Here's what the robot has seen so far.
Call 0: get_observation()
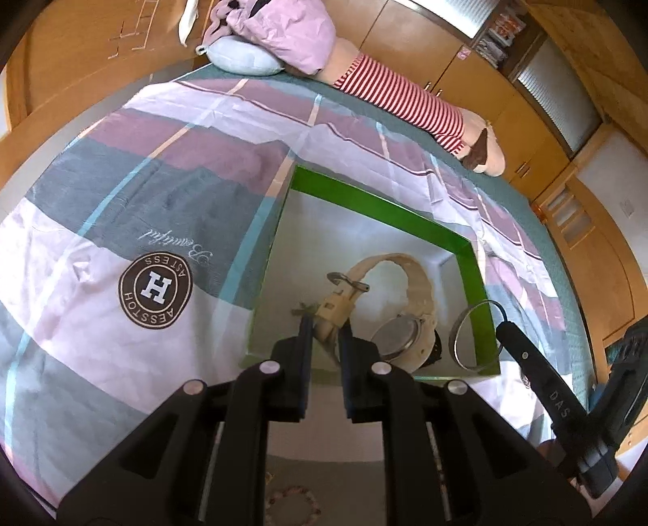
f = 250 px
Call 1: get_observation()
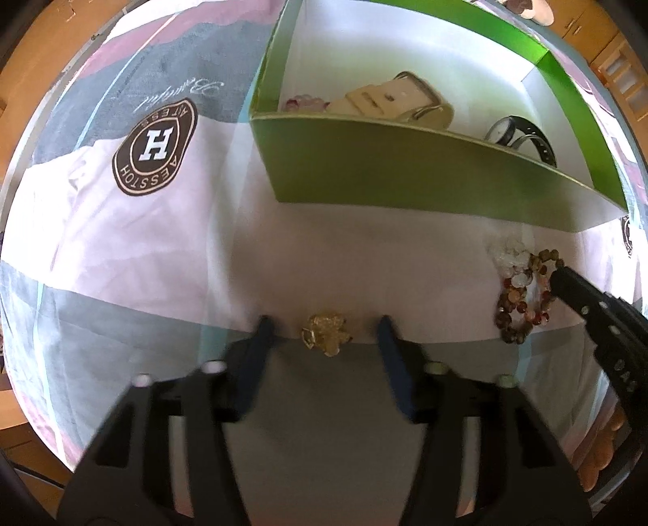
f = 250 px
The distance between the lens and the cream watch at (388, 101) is 83 millimeters.
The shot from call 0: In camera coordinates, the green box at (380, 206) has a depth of 294 millimeters.
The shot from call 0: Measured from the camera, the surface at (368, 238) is 338 millimeters away.
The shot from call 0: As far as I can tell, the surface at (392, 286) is 312 millimeters from the camera.
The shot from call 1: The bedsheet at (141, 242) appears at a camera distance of 125 millimeters.
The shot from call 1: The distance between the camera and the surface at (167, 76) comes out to 148 millimeters.
